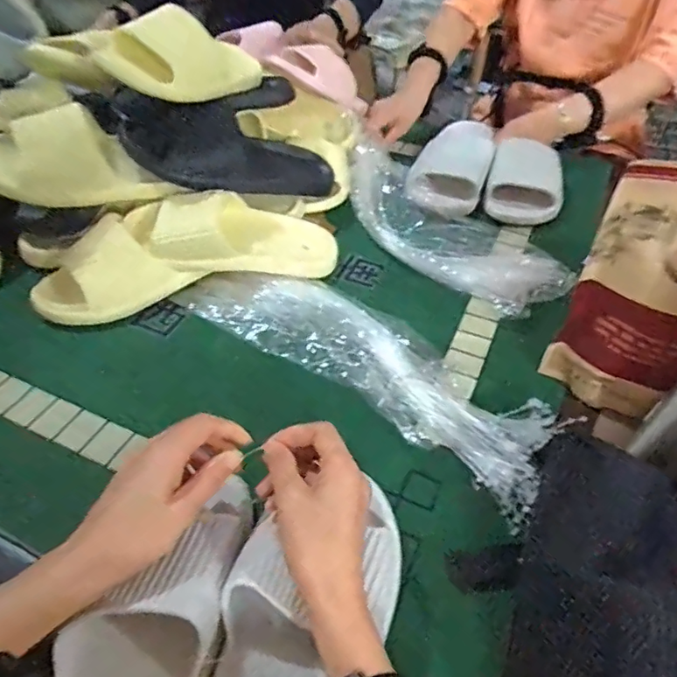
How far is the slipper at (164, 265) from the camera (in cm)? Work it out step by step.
Edges: (29, 301), (334, 237)
Actual size across the line of sight ≈ 36.7 cm
Apparent size = sqrt((334 - 29)^2 + (301 - 237)^2) = 312 px
Focal length ≈ 550 px
Distance from the camera = focal length * actual size / apparent size = 550 * 36.7 / 312 = 64.7 cm
